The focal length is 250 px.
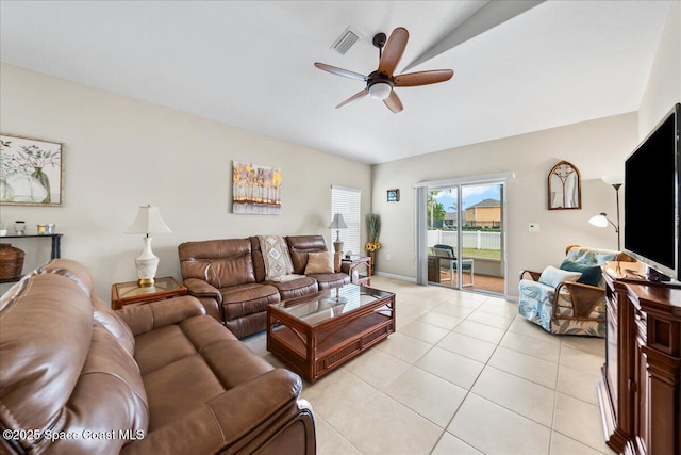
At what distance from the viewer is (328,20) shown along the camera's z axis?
70.4 inches

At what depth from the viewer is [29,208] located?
2.30 metres

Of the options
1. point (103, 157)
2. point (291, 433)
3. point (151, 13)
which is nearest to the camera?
point (291, 433)

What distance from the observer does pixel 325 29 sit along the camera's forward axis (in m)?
1.86

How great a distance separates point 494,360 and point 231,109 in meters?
3.95

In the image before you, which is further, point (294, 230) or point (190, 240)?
point (294, 230)

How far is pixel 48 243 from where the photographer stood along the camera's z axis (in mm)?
2387

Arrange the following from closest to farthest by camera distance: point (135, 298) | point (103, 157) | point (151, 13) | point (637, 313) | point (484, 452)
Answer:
point (637, 313) → point (484, 452) → point (151, 13) → point (135, 298) → point (103, 157)

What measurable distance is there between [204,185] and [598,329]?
4912 millimetres

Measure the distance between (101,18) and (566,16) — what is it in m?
3.26

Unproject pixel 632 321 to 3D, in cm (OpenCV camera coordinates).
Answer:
(147, 47, 124)

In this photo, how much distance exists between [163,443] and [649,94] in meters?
4.31

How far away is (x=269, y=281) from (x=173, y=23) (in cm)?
264

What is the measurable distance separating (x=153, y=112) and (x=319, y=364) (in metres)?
3.38

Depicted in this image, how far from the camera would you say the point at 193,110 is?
3.13m

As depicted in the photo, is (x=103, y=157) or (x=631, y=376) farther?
(x=103, y=157)

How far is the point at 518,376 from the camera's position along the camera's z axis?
79.7 inches

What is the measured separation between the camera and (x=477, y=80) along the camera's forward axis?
243 cm

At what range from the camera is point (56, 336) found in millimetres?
664

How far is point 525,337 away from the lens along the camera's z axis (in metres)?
2.68

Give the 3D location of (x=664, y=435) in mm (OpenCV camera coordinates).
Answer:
(1249, 800, 951)

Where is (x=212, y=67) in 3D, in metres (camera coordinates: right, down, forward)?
(-1.19, -1.48, 2.29)
